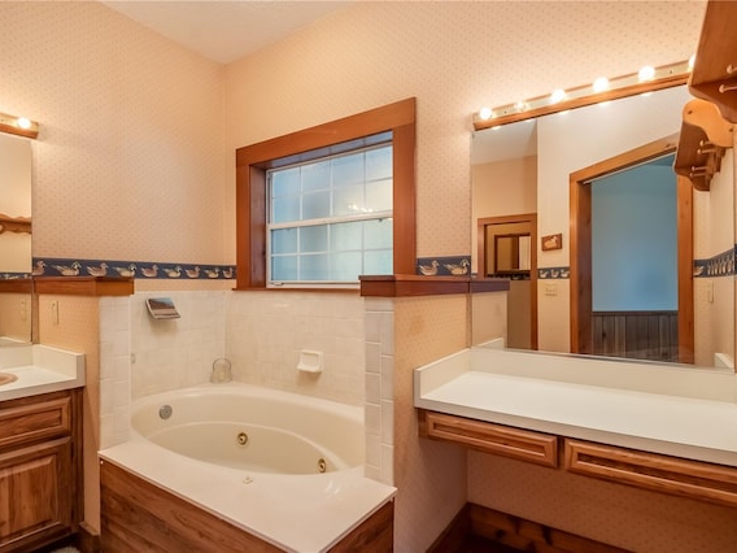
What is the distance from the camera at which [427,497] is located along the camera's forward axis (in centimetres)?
164

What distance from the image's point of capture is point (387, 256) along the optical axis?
2.51 meters

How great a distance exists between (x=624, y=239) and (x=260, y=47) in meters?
2.64

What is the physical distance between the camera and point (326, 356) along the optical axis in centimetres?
244

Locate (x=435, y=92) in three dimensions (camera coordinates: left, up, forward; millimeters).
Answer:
(-364, 1006, 2128)

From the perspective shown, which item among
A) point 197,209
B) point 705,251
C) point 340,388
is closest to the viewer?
point 705,251

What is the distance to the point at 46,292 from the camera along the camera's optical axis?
6.49 ft

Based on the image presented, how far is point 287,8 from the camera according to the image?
240cm

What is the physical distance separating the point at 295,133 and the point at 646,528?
2.80m

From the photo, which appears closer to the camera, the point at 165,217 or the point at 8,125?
the point at 8,125

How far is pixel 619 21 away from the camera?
168 centimetres

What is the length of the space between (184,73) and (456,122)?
2.02 meters

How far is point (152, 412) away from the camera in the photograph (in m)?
2.35

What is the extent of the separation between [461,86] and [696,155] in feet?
3.53

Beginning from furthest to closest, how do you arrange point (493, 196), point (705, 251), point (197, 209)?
point (197, 209) → point (493, 196) → point (705, 251)

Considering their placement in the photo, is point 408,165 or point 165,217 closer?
point 408,165

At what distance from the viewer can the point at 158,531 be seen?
1.44m

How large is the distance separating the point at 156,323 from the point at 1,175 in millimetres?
1140

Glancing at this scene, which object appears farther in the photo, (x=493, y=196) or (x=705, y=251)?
(x=493, y=196)

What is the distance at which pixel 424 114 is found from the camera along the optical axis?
7.09 ft

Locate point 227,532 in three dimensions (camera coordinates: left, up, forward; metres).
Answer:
(0.45, -0.82, 1.23)

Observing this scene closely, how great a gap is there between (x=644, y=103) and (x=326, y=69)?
5.83 feet

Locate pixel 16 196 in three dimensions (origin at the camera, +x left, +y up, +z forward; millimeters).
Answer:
(1890, 427, 2010)
